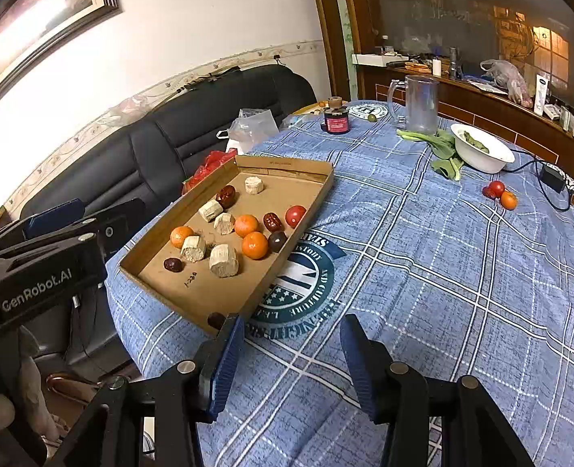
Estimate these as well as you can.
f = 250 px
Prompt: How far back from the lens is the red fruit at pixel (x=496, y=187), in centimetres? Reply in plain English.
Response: Measured from the camera, the red fruit at pixel (x=496, y=187) is 31.5cm away.

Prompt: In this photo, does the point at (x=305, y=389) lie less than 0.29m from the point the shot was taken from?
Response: Yes

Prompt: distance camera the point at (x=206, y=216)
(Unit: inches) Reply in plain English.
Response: The point at (x=206, y=216) lies at roughly 14.5in from the camera.

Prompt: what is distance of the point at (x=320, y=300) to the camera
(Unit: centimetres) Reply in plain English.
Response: In camera coordinates, the point at (x=320, y=300) has a depth of 25.9cm.

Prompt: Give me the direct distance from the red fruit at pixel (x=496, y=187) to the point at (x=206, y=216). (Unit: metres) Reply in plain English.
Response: The red fruit at pixel (x=496, y=187) and the point at (x=206, y=216) are 0.494m apart.

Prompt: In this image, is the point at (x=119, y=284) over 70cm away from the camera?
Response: No

